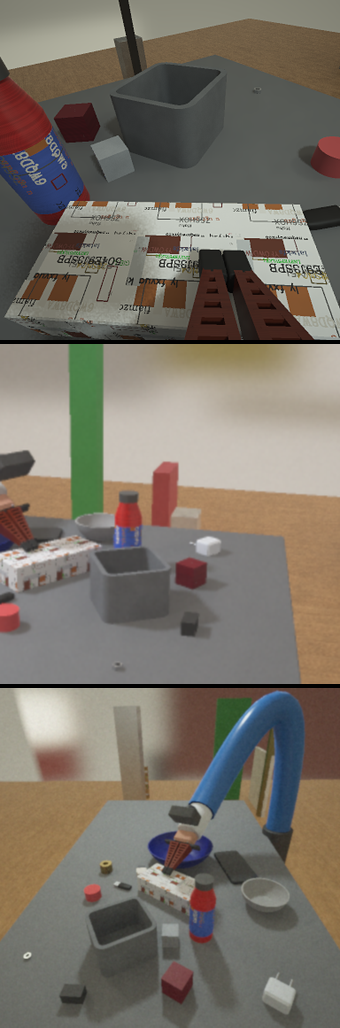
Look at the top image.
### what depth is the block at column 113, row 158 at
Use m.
0.202

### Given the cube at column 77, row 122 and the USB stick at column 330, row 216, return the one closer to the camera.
USB stick

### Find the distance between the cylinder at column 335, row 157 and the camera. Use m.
0.175

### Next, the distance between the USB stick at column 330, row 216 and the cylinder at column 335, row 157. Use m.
0.056

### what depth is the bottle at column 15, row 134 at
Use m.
0.132

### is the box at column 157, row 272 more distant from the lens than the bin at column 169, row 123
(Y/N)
N

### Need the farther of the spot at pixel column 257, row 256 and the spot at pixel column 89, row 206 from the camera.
spot at pixel column 89, row 206

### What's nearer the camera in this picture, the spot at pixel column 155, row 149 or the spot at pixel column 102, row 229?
spot at pixel column 102, row 229

